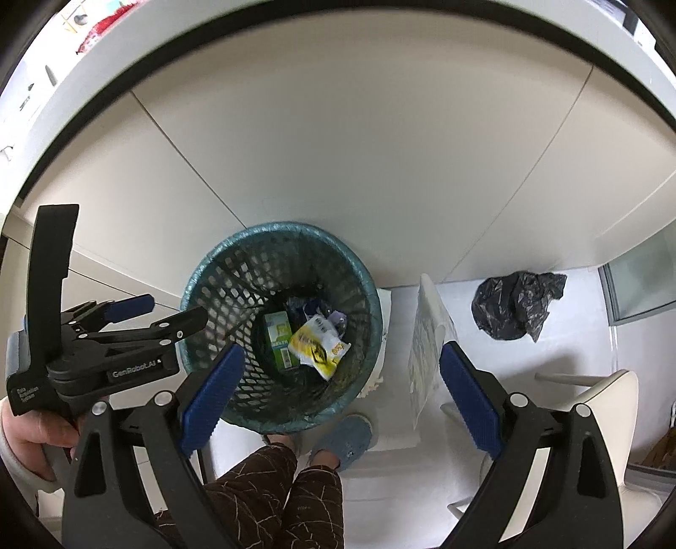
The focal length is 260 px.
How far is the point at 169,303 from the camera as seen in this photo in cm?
66.7

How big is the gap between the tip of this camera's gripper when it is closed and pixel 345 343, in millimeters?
313

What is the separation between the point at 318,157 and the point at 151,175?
191 millimetres

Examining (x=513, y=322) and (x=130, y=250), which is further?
(x=513, y=322)

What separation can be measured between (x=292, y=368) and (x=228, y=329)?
158 mm

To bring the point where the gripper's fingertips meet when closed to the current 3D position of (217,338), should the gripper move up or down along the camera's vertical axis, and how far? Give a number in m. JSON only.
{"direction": "down", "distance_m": 0.064}

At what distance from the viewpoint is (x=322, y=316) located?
0.49 metres

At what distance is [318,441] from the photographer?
70.7 centimetres

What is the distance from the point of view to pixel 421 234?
413 mm

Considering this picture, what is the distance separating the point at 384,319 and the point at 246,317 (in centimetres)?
28.7

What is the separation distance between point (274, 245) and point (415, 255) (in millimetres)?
273

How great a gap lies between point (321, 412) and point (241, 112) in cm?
31.3

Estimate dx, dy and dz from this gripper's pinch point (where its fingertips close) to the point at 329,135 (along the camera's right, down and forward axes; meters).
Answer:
(-0.014, -0.161, 0.079)

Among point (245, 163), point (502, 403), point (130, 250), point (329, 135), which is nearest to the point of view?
point (502, 403)

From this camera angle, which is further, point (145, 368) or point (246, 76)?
point (246, 76)

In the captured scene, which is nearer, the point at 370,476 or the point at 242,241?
the point at 242,241

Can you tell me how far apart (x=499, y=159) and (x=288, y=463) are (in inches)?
31.00

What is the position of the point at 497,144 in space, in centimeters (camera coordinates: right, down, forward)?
(15.5, -13.4, 20.7)

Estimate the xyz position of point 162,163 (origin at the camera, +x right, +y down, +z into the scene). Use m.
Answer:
(-0.190, -0.117, 0.204)

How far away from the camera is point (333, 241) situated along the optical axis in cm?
33.7

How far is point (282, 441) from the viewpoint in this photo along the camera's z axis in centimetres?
66.7

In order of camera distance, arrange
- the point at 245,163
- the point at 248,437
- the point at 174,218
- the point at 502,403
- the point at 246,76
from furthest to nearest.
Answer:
the point at 248,437 > the point at 174,218 > the point at 245,163 > the point at 246,76 > the point at 502,403

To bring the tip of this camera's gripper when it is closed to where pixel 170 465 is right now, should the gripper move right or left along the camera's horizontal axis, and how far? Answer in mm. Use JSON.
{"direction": "left", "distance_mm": 44}

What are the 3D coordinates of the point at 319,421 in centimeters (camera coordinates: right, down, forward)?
(-2.9, 16.8, 26.5)

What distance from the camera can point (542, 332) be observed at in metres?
0.71

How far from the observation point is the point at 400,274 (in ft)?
2.01

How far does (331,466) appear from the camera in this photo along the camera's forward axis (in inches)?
23.13
